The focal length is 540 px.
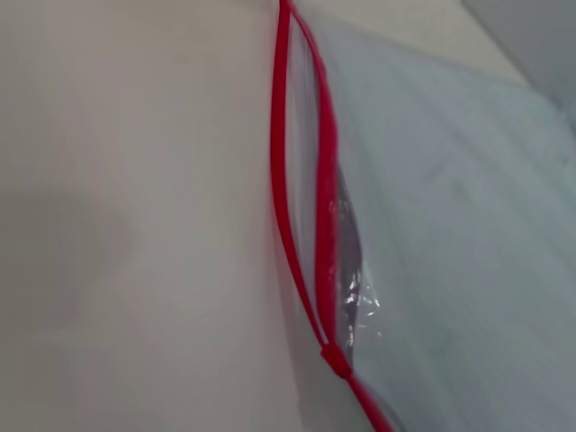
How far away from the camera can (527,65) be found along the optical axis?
428 millimetres

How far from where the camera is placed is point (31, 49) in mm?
257

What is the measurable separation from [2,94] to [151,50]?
80 millimetres

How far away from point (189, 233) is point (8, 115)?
9.2cm

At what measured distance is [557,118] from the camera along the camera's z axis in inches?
16.71

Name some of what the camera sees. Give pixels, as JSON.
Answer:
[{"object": "small red slider", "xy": [335, 361]}, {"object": "zipper", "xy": [281, 180]}]

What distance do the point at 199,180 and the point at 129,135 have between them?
3.8 cm

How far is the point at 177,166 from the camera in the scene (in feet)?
0.849

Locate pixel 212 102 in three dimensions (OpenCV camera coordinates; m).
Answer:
(-0.043, -0.061, 0.289)

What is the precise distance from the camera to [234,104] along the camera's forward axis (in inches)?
11.64

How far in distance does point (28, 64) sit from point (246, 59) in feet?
0.383

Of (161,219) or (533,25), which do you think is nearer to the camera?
(161,219)

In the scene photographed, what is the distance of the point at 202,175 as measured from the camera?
0.860ft

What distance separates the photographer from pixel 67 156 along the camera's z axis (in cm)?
23.9

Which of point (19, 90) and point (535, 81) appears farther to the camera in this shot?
point (535, 81)

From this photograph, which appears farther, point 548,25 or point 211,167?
point 548,25

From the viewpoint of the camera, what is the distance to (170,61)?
0.958 ft

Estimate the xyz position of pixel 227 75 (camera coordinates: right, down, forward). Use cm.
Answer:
(-3.7, -7.9, 30.5)
